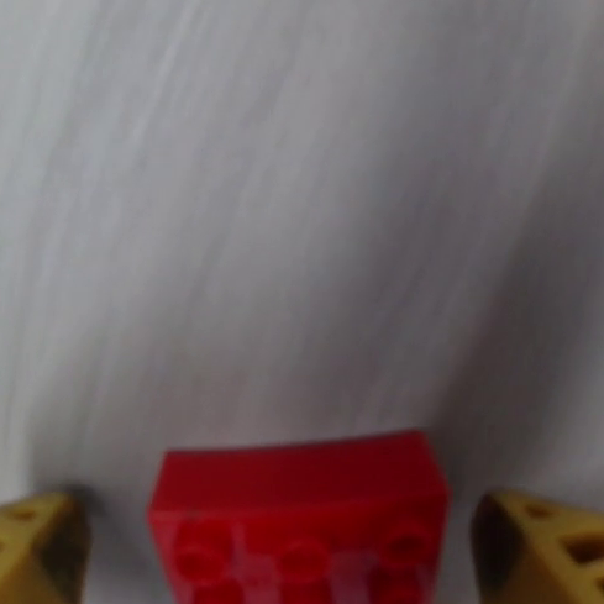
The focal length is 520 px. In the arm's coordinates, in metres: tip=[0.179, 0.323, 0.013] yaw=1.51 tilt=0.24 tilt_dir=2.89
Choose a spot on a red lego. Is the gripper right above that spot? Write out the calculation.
Red lego: pixel (297, 560)
Spot straight below the gripper: (296, 528)
Gap right in the image ~ -0.001 m
Gap up in the image ~ 0.007 m (measured in the arm's xy plane; from this camera angle, the point appears below the landing spot)
Image right, in the arm's axes = (cos(yaw), sin(yaw)) = (cos(1.51), sin(1.51)) = (0.061, 0.998)
Image up, in the arm's axes = (-sin(yaw), cos(yaw)) = (-0.998, 0.061)
Move = gap right * image right + gap up * image up = -0.001 * (0.061, 0.998) + 0.007 * (-0.998, 0.061) = (-0.007, -0.001) m
New position = tip + move = (0.179, 0.323) + (-0.007, -0.001) = (0.172, 0.322) m
Length of the move = sqrt((-0.007)**2 + (-0.001)**2) = 0.007 m
Lined up (within 0.02 m)? 0.007 < 0.02, so yes
